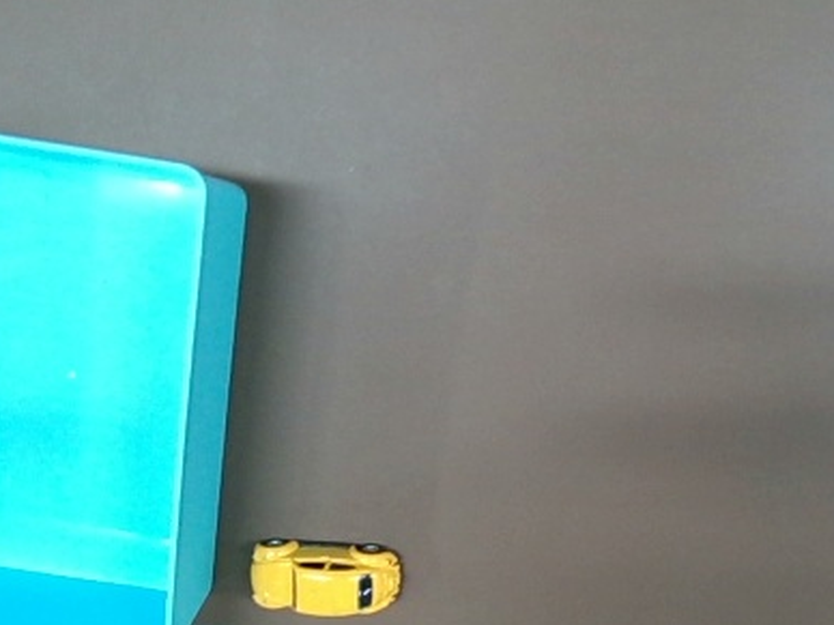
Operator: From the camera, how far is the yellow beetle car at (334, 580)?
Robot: around 57.6 centimeters
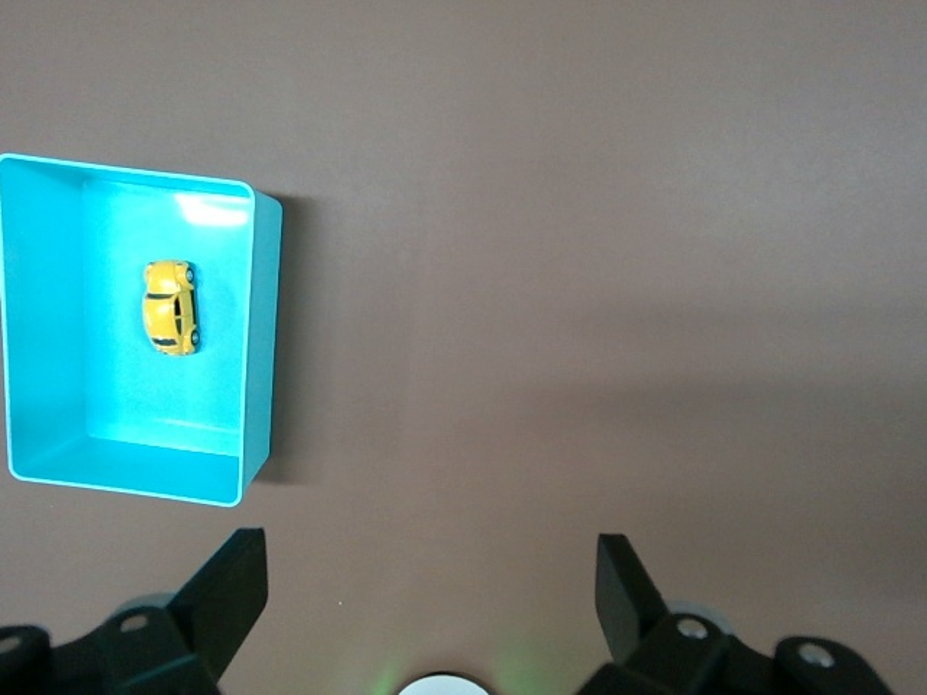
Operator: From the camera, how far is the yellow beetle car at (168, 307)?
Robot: around 59.4 centimeters
